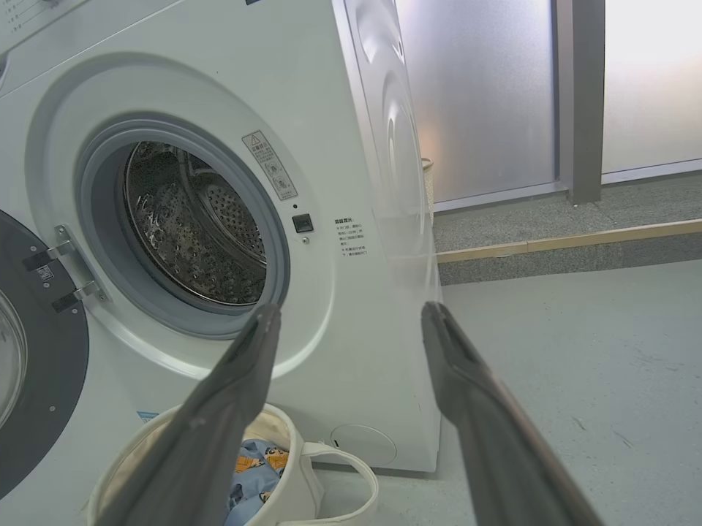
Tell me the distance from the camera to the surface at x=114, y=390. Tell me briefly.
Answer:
I'd say 0.710 metres.
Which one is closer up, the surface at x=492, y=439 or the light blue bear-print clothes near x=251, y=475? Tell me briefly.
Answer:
The closer one is the surface at x=492, y=439.
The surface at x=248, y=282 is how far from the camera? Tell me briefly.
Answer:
Close to 0.631 metres.
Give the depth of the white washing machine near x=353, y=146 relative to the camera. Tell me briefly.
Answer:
The depth is 0.371 metres.
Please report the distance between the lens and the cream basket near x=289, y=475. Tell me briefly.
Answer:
Somewhere near 0.453 metres.
